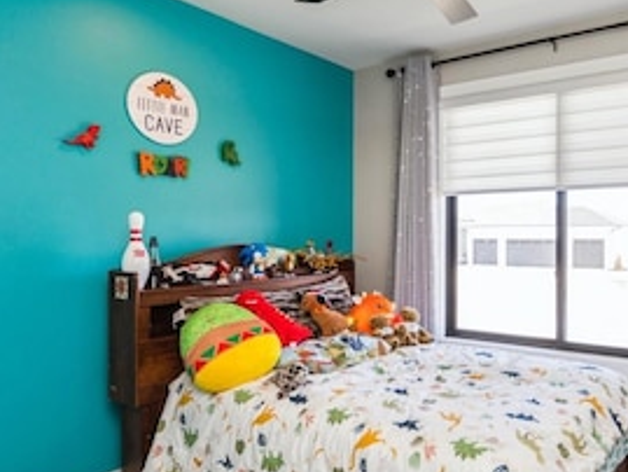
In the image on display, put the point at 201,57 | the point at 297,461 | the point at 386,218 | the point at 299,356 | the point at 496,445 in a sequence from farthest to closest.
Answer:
the point at 386,218
the point at 201,57
the point at 299,356
the point at 297,461
the point at 496,445

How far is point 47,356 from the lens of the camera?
2866 millimetres

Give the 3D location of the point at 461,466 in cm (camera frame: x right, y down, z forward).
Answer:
(46, 69, 161)

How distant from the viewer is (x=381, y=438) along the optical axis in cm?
185

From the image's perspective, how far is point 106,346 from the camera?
301cm

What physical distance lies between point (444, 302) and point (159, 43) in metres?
2.36

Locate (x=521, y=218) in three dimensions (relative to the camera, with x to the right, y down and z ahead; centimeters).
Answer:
(143, -12, 342)

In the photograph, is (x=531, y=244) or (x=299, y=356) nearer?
(x=299, y=356)

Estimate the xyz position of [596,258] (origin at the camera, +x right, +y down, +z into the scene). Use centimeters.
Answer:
(178, 14, 306)

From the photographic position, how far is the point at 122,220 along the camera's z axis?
306cm

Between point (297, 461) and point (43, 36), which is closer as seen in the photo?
point (297, 461)

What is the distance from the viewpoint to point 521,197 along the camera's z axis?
3404 millimetres

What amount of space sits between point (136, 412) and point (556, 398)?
1.94 m

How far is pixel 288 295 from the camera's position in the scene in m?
3.29

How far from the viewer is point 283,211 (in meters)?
3.76

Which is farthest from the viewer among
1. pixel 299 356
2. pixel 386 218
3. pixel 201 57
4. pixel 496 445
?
pixel 386 218

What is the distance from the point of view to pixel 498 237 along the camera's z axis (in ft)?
11.7

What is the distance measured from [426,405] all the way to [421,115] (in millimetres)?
2196

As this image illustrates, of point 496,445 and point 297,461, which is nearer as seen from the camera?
point 496,445

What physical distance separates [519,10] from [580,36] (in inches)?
16.6

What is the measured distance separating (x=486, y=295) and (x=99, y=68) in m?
2.65

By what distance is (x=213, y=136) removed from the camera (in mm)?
3388

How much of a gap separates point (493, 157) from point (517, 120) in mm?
291
